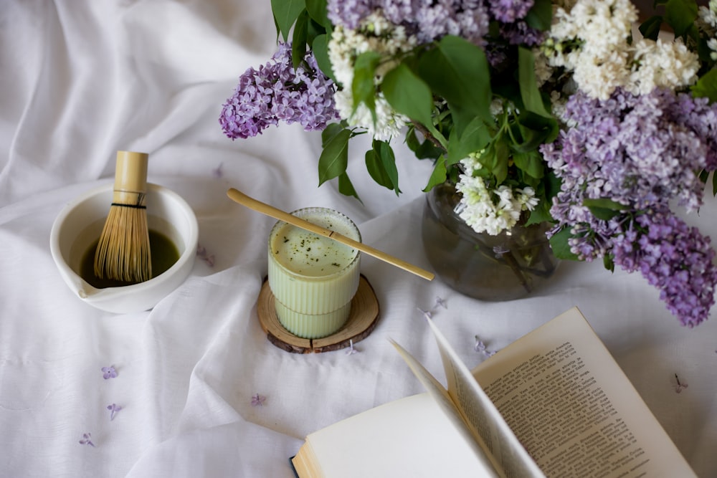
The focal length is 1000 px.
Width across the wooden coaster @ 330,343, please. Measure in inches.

3.8 inches

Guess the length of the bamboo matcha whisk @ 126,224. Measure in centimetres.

10.6 centimetres

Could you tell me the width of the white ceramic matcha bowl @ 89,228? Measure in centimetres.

12.1 centimetres

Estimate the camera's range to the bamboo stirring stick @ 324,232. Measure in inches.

31.5 inches

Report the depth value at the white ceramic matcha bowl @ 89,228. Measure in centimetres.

85.0 centimetres

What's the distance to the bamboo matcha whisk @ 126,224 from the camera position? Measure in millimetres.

824 millimetres

